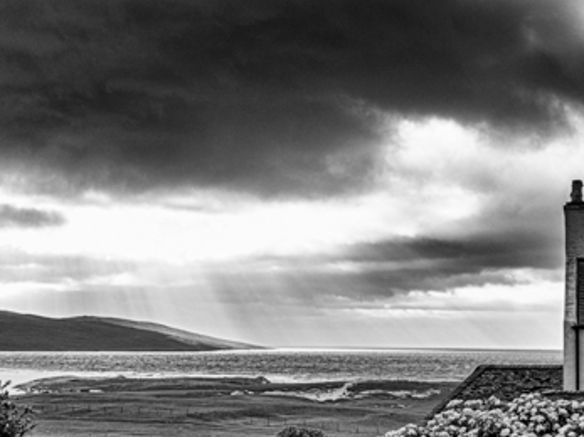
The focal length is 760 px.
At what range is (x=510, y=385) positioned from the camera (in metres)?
24.4

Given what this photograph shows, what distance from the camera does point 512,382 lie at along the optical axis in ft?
81.8

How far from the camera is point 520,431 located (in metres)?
7.69

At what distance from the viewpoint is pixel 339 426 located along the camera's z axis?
45.7 metres

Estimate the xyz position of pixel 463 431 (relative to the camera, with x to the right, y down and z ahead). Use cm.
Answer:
(187, 232, 808)

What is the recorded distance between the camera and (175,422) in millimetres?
50372

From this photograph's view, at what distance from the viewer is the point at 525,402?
829cm

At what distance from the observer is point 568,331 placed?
2266 centimetres

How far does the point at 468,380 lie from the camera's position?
25.3 m

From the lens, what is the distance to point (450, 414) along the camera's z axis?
841 cm

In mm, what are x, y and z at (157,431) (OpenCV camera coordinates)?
(-8030, 12796, 45042)

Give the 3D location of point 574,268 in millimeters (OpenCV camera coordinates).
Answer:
(9130, 1631, 24294)
